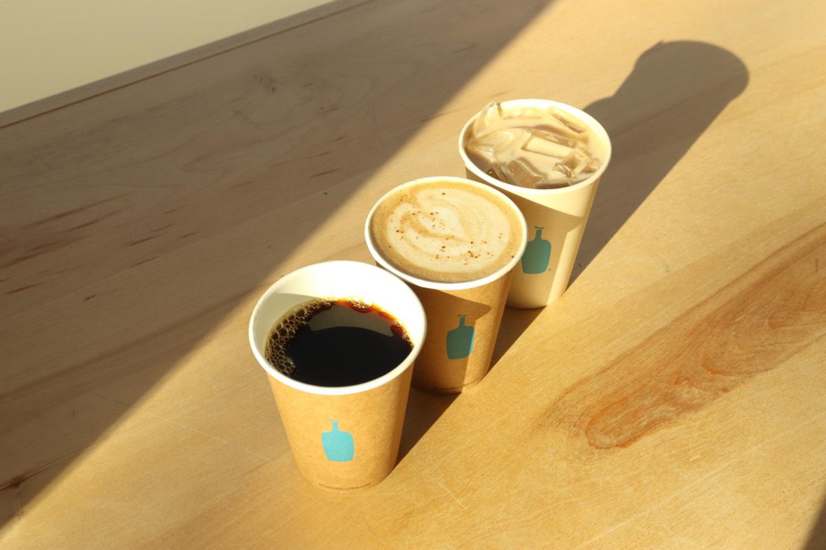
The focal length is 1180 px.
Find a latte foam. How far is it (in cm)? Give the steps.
Position in the image: (445, 232)
Edge pixels: (371, 225), (521, 236)
Apparent span = √((521 - 371)² + (236 - 225)²) = 150 px
True span ≈ 8.3 cm
Distance = focal length × true span / apparent span = 1180 × 8.3 / 150 = 65.3 cm
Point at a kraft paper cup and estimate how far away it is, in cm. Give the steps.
Position in the image: (348, 412)
Edge pixels: (335, 261), (347, 491)
Apparent span = √((347 - 335)² + (491 - 261)²) = 230 px
True span ≈ 12.0 cm
Distance = focal length × true span / apparent span = 1180 × 12.0 / 230 = 61.6 cm
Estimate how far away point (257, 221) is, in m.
0.79
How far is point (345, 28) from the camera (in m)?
0.96
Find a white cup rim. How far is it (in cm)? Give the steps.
Position in the image: (338, 388)
Edge pixels: (248, 332), (425, 331)
Apparent span = √((425 - 248)² + (332 - 331)²) = 177 px
True span ≈ 8.7 cm
Distance = focal length × true span / apparent span = 1180 × 8.7 / 177 = 58.0 cm
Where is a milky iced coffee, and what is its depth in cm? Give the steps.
Position in the image: (540, 183)
Edge pixels: (527, 99), (555, 298)
Apparent span = √((555 - 527)² + (298 - 99)²) = 201 px
True span ≈ 12.2 cm
Distance = focal length × true span / apparent span = 1180 × 12.2 / 201 = 71.6 cm
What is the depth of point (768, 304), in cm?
74.5
